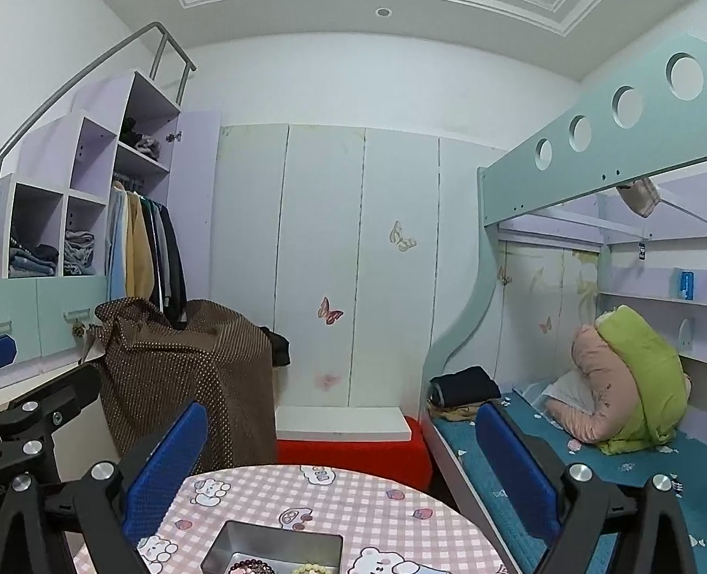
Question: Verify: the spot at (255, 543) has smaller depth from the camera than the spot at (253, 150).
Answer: Yes.

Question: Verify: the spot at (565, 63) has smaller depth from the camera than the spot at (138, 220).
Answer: No.

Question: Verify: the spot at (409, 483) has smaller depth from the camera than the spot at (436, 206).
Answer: Yes.

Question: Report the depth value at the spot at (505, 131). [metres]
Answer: Approximately 1.67 m.

